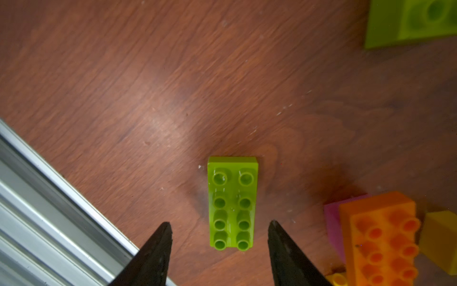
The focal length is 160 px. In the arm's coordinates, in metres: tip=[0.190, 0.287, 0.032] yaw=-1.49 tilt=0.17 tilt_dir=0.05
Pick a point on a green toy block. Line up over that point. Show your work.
Green toy block: at (232, 172)
Going straight down, the gripper lands at: (221, 215)
Error right in the image ≈ 0.006 m
Error up in the image ≈ 0.029 m
Image right, in the arm's axes = (cos(yaw), sin(yaw)) = (cos(-1.49), sin(-1.49)) = (0.081, -0.997)
Image up, in the arm's axes = (-sin(yaw), cos(yaw)) = (0.997, 0.081)
Move = error right · image right + error up · image up = 0.006 · (0.081, -0.997) + 0.029 · (0.997, 0.081) = (0.029, -0.004) m
Goal = tip + move = (0.190, 0.287) + (0.029, -0.004) = (0.219, 0.283) m
Length of the move = √(0.029² + (-0.004)²) = 0.029 m
Lined up to begin with (within 0.02 m)? 0.029 ≥ 0.02, so no
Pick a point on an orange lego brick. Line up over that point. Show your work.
Orange lego brick: at (380, 222)
Going straight down, the gripper lands at: (221, 215)
Error right in the image ≈ 0.083 m
Error up in the image ≈ 0.013 m (measured in the arm's xy plane; from this camera angle, the point appears below the landing spot)
Image right, in the arm's axes = (cos(yaw), sin(yaw)) = (cos(-1.49), sin(-1.49)) = (0.081, -0.997)
Image up, in the arm's axes = (-sin(yaw), cos(yaw)) = (0.997, 0.081)
Move = error right · image right + error up · image up = 0.083 · (0.081, -0.997) + 0.013 · (0.997, 0.081) = (0.020, -0.082) m
Goal = tip + move = (0.190, 0.287) + (0.020, -0.082) = (0.210, 0.205) m
Length of the move = √(0.020² + (-0.082)²) = 0.084 m
Lined up to begin with (within 0.02 m)? 0.084 ≥ 0.02, so no
